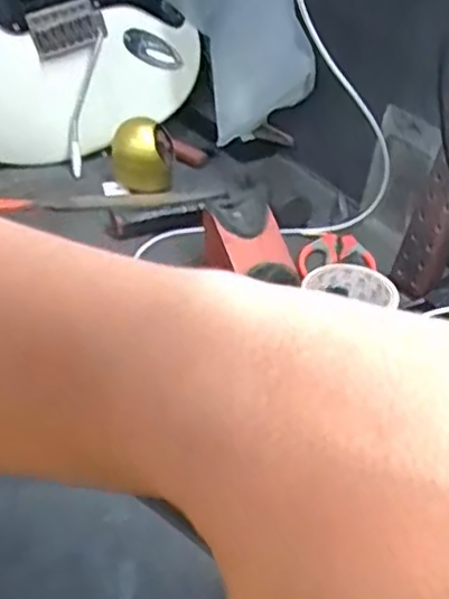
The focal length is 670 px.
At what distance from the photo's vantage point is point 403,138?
731 millimetres

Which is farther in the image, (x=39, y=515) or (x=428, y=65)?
(x=428, y=65)

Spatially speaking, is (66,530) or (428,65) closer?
(66,530)

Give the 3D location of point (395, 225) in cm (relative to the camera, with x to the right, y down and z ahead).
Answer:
(20.6, -8.5, 81.2)

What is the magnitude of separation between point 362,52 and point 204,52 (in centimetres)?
24.5

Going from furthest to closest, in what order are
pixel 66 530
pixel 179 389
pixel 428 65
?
pixel 428 65
pixel 66 530
pixel 179 389

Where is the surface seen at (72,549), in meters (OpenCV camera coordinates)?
(-0.102, 0.169, 0.449)

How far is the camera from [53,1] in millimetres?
815

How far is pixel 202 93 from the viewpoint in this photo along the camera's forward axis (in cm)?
97.0

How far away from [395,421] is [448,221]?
54.4cm

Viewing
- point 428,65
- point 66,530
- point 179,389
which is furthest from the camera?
point 428,65

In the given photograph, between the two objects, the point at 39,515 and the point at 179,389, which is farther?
the point at 39,515

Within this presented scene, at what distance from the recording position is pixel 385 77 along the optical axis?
0.832 metres

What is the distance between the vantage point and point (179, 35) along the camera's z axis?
917 millimetres

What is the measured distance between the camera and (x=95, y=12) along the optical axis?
85.6 centimetres

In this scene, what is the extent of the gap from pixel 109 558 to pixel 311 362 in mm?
344

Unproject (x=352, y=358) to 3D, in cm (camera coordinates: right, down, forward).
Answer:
(3.0, 1.4, 15.4)

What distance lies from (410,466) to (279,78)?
745mm

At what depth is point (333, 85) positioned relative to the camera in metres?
0.848

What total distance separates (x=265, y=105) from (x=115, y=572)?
0.604m

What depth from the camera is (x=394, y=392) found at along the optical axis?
0.150 metres

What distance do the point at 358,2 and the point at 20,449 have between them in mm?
641

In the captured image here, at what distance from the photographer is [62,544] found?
1.483ft
